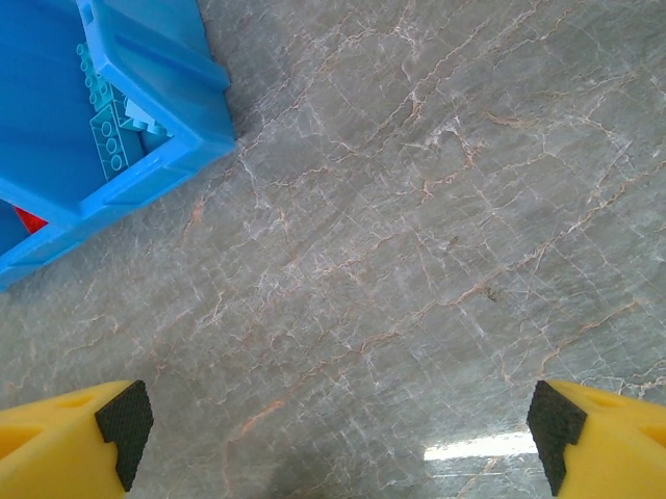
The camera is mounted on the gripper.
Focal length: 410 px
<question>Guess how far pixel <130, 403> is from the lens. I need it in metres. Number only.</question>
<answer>0.086</answer>
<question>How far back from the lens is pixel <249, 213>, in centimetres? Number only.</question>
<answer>31.6</answer>
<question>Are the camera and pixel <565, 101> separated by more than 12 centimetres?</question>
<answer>yes</answer>
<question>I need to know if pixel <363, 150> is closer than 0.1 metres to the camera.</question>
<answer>no</answer>
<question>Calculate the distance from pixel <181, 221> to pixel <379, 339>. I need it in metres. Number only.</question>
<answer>0.198</answer>
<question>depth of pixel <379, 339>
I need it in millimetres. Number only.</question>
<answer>273</answer>
